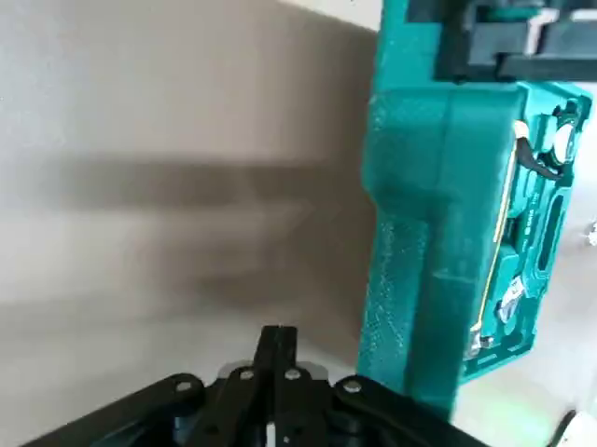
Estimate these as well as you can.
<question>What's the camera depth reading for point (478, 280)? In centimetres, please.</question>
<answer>Around 15.5 centimeters.</answer>
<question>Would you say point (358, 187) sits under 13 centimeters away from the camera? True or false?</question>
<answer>False.</answer>
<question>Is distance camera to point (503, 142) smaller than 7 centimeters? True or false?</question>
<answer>False.</answer>
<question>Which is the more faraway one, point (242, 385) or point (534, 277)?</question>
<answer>Point (534, 277).</answer>
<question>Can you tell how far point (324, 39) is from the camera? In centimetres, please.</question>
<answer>Around 25.6 centimeters.</answer>
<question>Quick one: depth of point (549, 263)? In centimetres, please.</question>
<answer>Around 39.7 centimeters.</answer>
